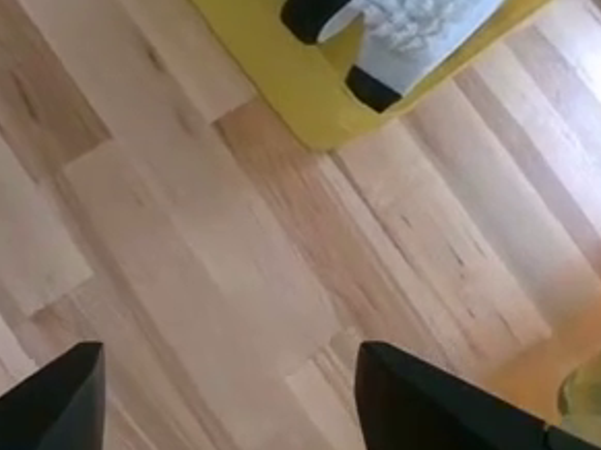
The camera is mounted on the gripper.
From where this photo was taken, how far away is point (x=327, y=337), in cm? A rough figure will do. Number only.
32
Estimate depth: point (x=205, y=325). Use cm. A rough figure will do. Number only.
30
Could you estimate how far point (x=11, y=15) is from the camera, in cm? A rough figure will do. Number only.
30
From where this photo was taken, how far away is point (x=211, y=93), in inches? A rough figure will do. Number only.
13
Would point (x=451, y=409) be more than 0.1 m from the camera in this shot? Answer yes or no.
No.
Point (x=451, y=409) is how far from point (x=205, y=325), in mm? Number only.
229
